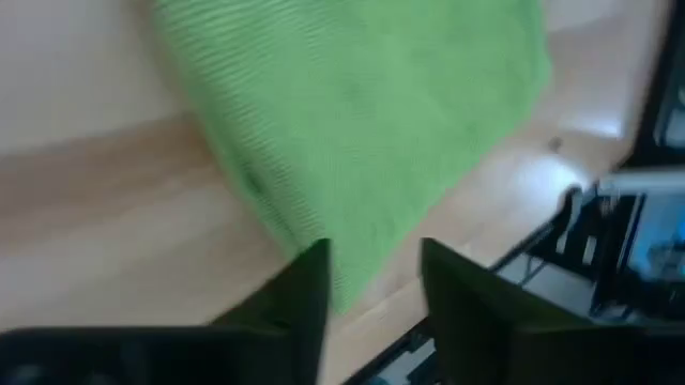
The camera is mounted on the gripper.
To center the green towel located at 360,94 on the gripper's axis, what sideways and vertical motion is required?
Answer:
Left: 4 millimeters, up: 45 millimeters
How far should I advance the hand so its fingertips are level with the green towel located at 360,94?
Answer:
68 millimeters
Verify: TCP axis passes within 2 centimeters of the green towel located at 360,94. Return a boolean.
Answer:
False
